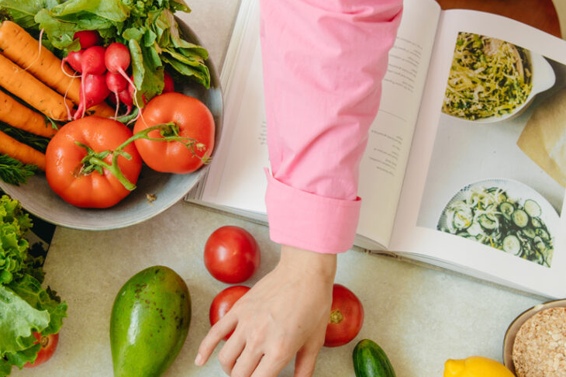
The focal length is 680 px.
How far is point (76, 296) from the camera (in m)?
0.732
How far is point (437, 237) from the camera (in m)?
0.740
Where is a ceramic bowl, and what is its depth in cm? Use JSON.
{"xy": [146, 185], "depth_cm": 72.1}
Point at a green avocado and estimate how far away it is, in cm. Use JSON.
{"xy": [148, 327], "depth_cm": 65.8}
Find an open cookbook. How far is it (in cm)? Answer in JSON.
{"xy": [452, 144], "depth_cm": 77.0}
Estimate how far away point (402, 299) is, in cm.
75.5
